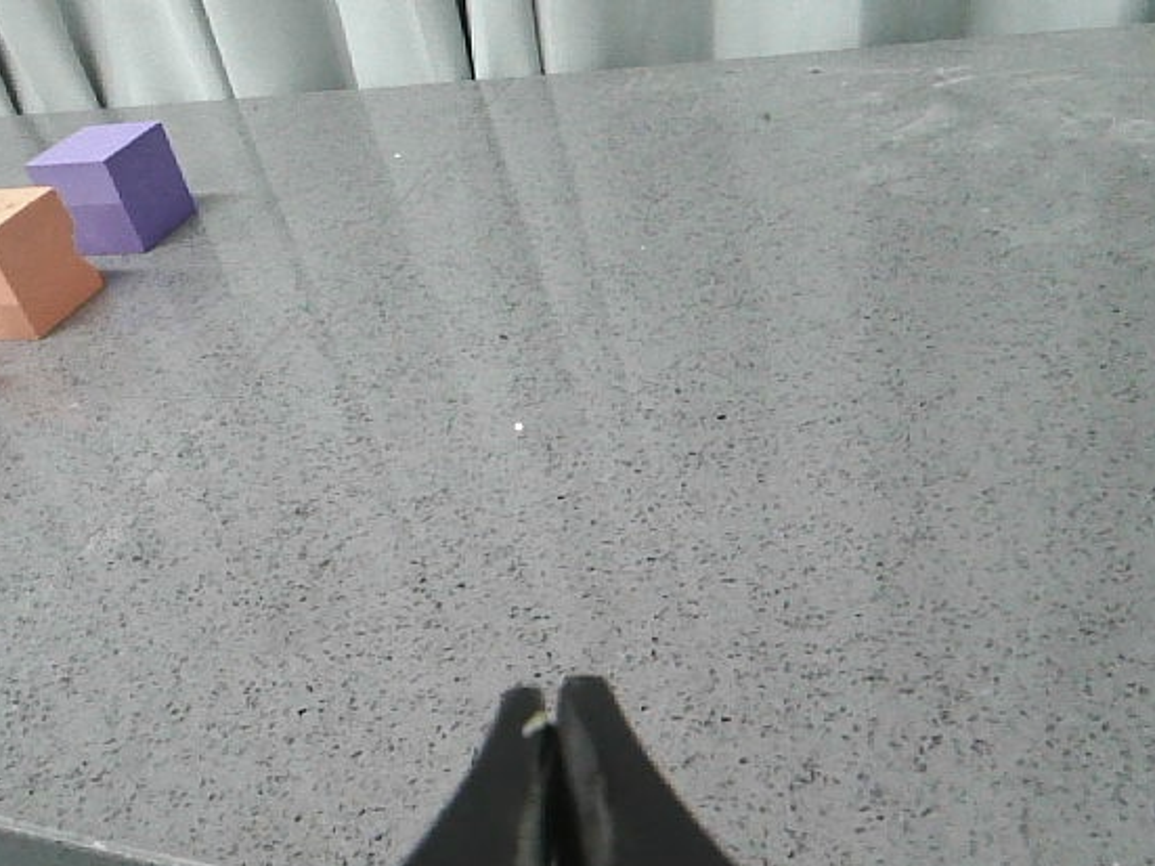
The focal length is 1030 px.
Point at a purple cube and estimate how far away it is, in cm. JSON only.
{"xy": [118, 177], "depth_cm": 61.5}
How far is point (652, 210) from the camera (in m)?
0.56
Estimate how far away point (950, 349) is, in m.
0.41
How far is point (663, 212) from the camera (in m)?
0.55
